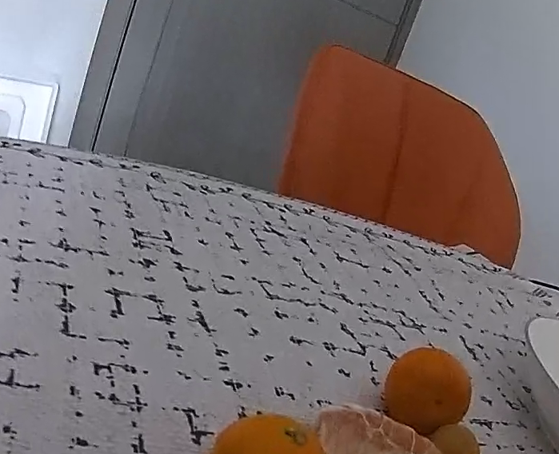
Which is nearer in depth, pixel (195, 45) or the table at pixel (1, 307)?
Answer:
the table at pixel (1, 307)
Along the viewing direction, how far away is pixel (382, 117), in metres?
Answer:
about 0.86 m
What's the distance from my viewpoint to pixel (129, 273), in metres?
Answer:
about 0.30 m
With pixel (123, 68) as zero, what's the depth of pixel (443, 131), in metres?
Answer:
about -0.67 m
